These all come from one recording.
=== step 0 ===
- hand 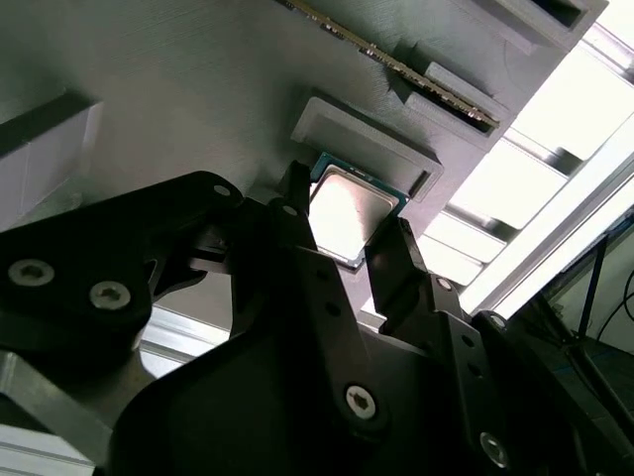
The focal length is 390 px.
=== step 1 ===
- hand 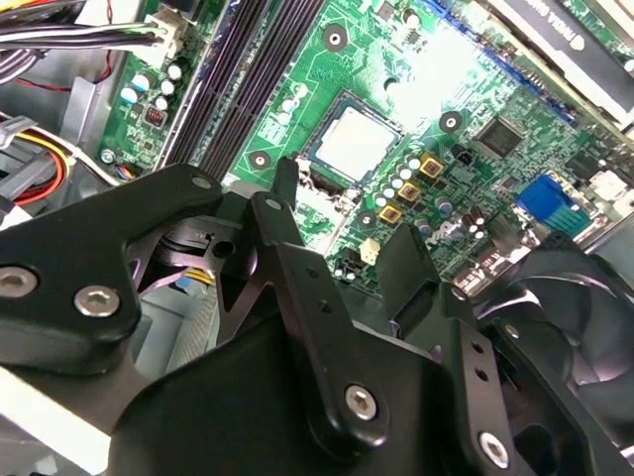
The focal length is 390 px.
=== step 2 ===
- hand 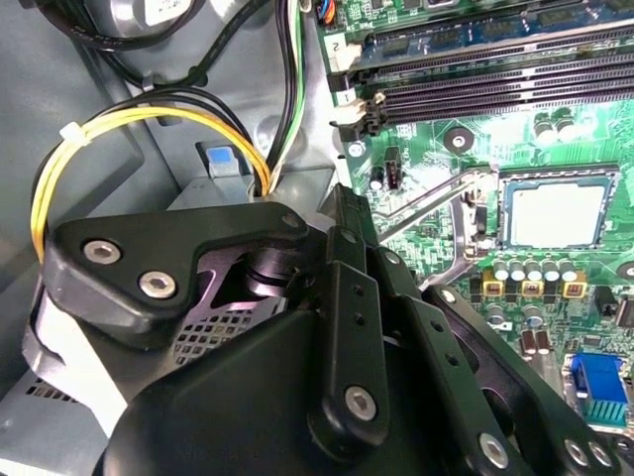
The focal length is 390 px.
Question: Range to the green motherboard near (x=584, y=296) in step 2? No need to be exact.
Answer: The depth is 20 centimetres.

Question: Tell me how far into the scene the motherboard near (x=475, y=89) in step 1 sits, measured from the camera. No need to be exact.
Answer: The depth is 20 centimetres.

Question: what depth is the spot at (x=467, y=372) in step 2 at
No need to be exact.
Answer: I'd estimate 8 centimetres.

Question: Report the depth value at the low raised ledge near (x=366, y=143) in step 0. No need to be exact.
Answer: 15 centimetres from the camera.

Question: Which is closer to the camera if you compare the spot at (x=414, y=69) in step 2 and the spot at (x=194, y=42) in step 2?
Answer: I'd say the spot at (x=414, y=69) in step 2.

